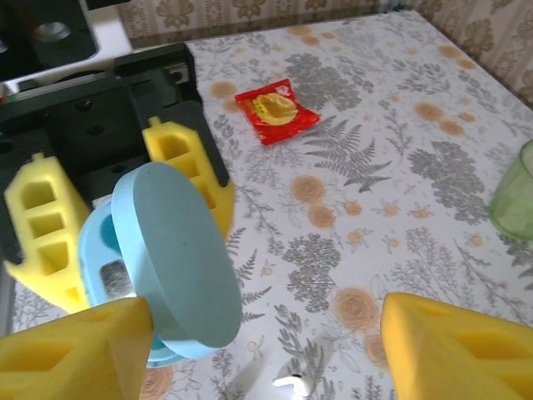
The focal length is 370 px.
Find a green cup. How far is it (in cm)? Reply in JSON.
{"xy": [527, 189], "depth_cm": 35.7}
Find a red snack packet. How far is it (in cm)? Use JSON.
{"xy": [277, 110], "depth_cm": 50.9}
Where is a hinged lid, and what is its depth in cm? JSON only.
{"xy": [179, 258], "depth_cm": 10.3}
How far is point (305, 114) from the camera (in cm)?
50.2
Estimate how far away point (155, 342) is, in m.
0.11
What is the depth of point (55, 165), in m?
0.14
